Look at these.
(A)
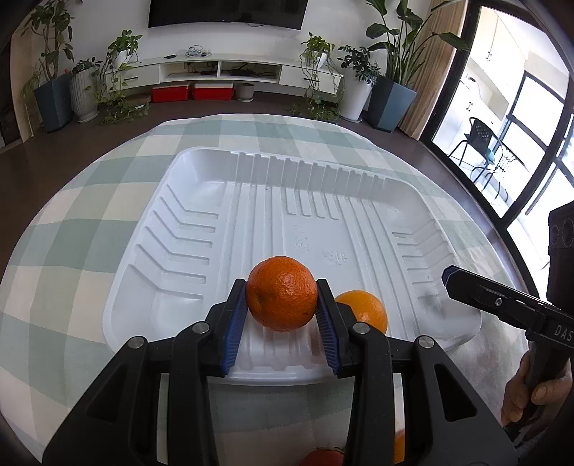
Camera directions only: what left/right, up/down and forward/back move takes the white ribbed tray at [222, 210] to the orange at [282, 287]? Right by 0.053 m, then down by 0.044 m, then back by 0.092 m.
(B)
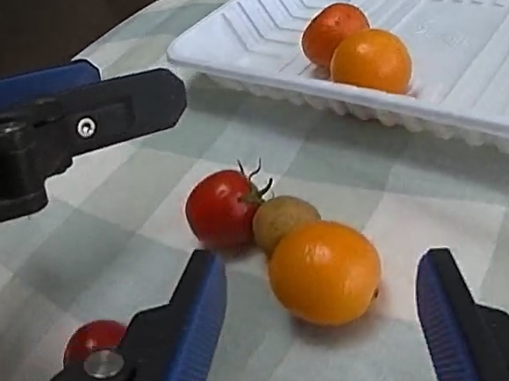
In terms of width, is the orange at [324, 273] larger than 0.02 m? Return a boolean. True
